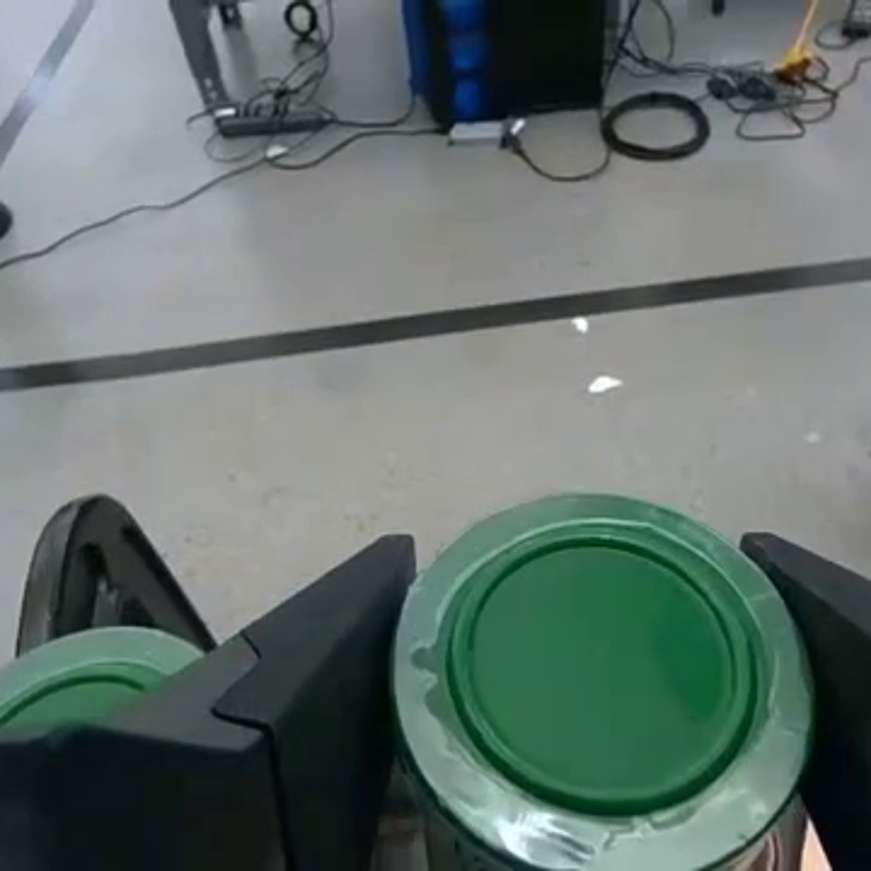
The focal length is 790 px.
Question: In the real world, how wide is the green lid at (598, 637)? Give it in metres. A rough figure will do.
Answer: Maybe 0.03 metres.

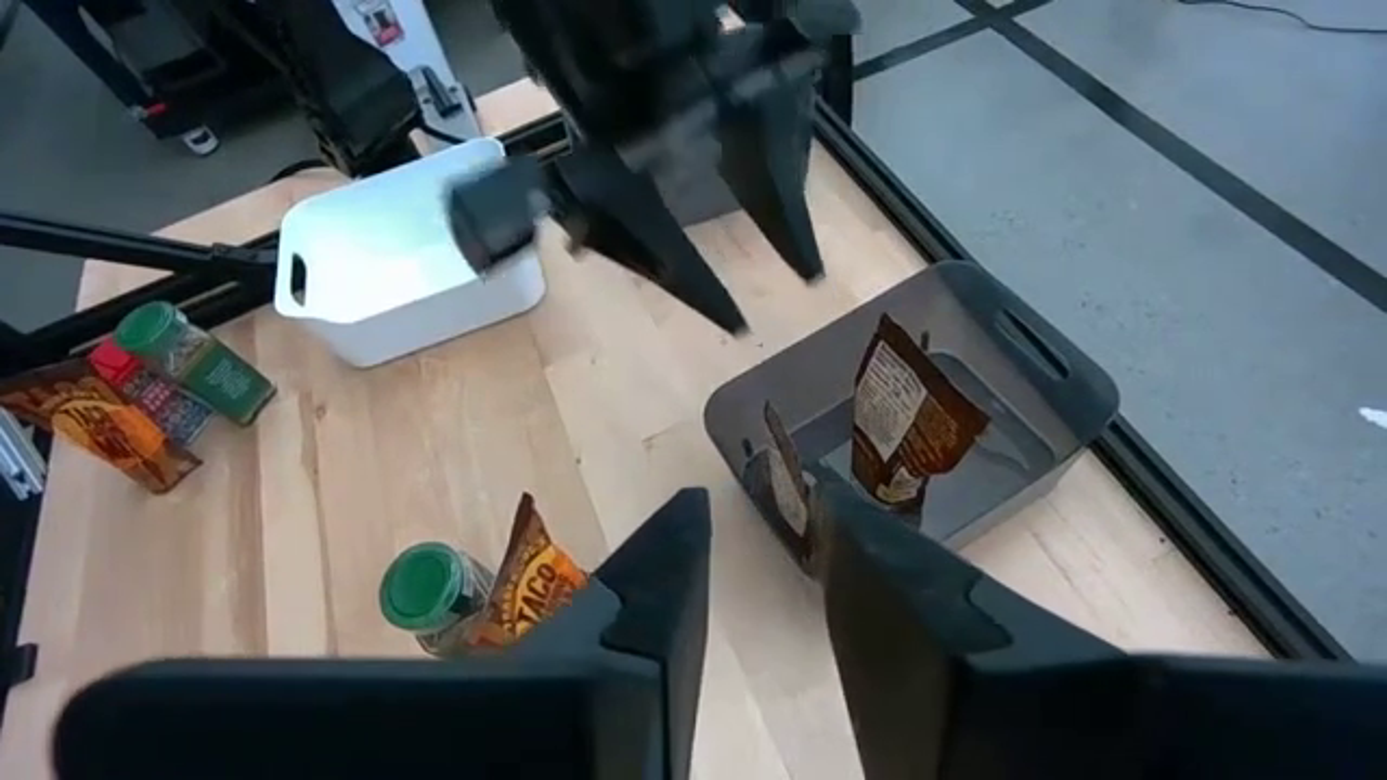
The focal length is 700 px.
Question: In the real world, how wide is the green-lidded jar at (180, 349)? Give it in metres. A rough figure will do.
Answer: Maybe 0.04 metres.

